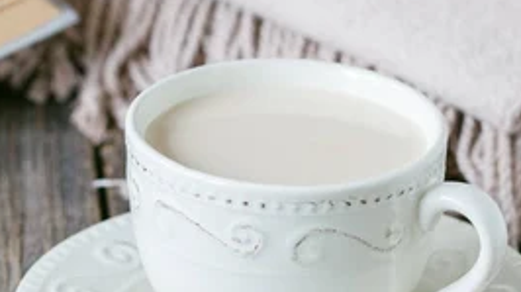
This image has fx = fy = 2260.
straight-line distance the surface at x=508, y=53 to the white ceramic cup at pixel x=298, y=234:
16 centimetres
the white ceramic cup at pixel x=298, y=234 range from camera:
65 centimetres
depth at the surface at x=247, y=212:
65 centimetres
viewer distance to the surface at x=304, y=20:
83 centimetres
